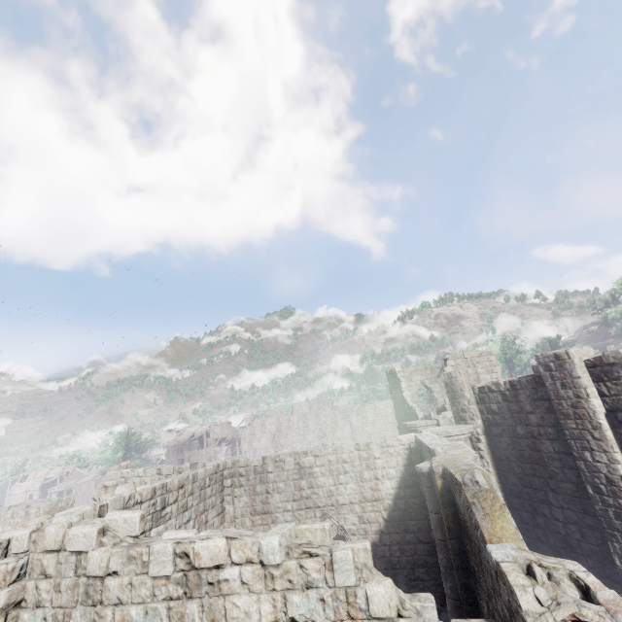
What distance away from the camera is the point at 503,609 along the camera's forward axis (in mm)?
4941

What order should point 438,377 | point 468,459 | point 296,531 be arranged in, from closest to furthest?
point 296,531 < point 468,459 < point 438,377

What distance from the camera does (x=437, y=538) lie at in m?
8.76

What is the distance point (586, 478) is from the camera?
10.4 m

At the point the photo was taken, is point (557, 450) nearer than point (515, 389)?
Yes

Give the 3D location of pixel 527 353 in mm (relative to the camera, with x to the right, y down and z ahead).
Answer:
(37091, 7251, 53344)

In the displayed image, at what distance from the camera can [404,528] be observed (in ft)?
42.4

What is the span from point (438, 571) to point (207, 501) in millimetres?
9678

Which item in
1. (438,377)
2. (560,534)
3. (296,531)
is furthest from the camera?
(438,377)

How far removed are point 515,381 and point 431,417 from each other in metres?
9.22

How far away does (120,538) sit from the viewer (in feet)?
19.6

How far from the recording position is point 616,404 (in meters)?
9.91

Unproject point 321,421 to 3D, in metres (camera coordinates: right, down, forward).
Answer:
(1.71, 18.50, 52.16)

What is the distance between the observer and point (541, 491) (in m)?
12.1

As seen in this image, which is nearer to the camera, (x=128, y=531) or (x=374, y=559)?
(x=128, y=531)

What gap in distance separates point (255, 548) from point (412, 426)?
17.8 meters

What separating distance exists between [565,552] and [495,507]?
8346mm

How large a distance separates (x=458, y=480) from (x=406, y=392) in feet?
57.5

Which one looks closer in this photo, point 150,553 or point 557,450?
point 150,553

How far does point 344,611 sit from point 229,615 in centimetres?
187

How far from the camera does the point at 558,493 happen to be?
1152 centimetres

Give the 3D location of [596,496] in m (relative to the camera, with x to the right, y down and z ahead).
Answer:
(9.29, 6.03, 10.12)

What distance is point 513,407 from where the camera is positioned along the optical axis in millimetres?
13062
